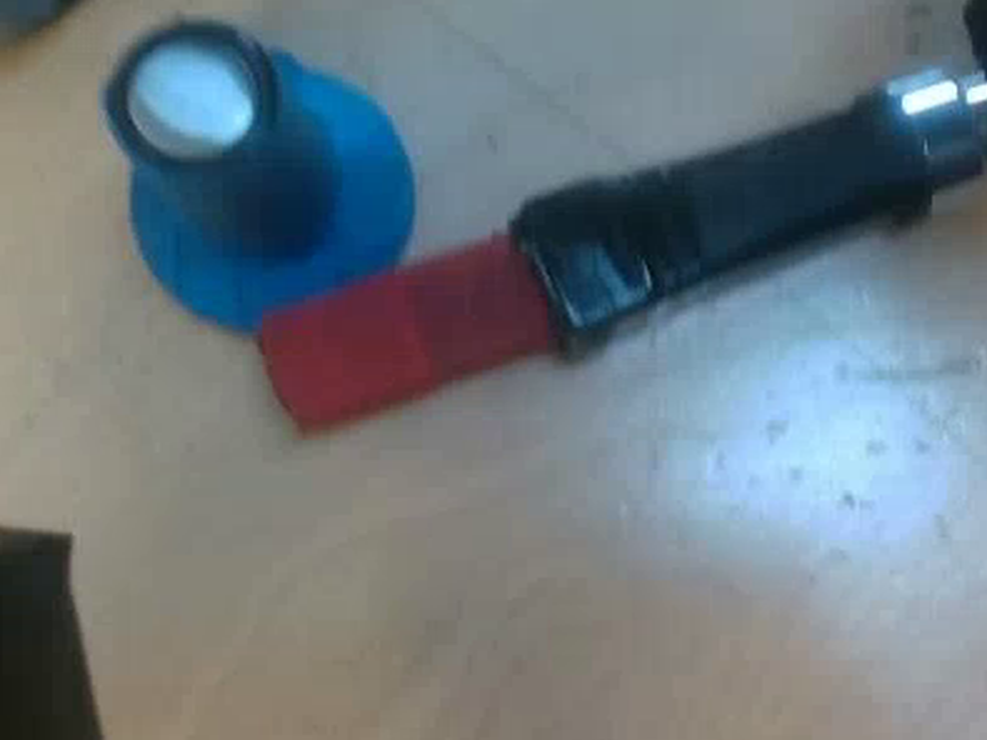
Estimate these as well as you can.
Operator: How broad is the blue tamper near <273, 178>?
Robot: 0.047 m or so.
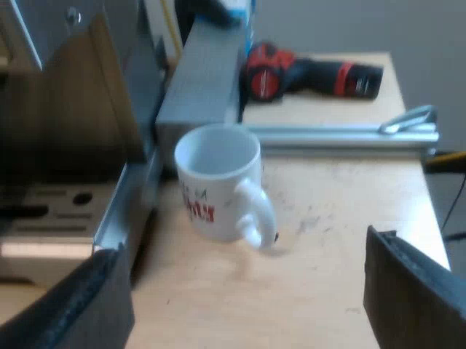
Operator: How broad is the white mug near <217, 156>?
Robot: 0.075 m or so.
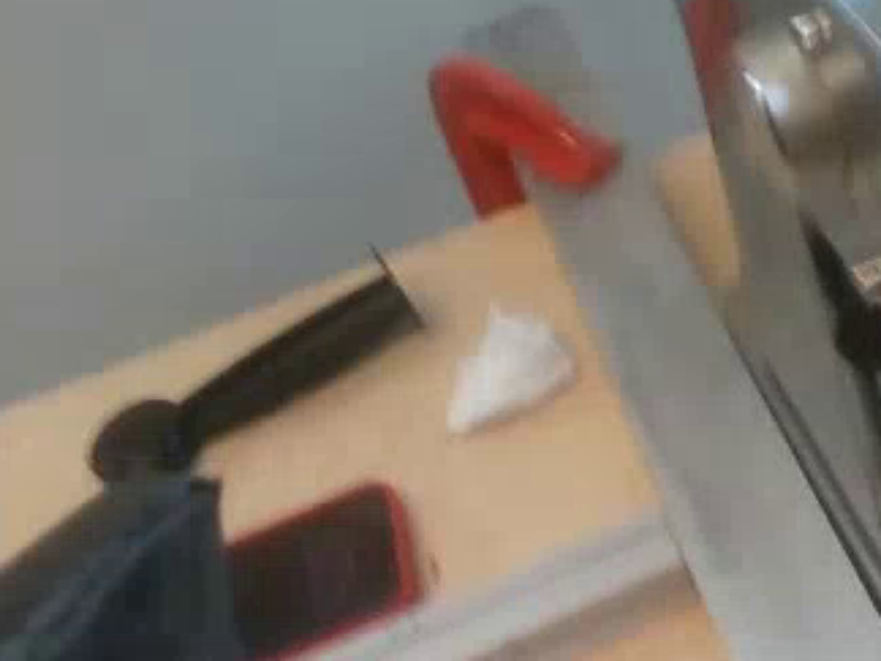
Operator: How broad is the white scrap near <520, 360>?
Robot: 0.036 m or so.
